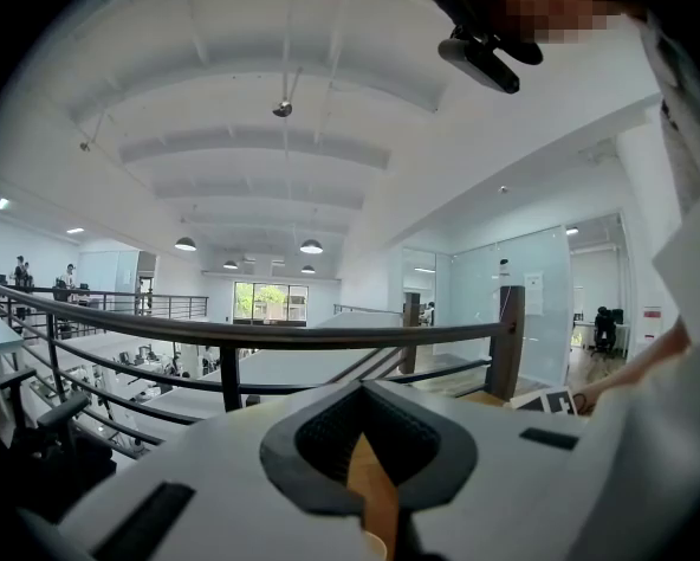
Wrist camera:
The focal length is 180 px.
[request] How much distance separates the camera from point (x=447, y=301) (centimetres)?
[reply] 392.0
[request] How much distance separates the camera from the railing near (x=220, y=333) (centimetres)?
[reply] 53.2
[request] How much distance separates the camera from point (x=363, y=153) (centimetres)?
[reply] 307.0
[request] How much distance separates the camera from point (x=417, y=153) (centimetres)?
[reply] 218.1
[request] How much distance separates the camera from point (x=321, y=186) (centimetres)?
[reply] 407.6
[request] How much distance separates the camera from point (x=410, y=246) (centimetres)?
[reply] 376.4
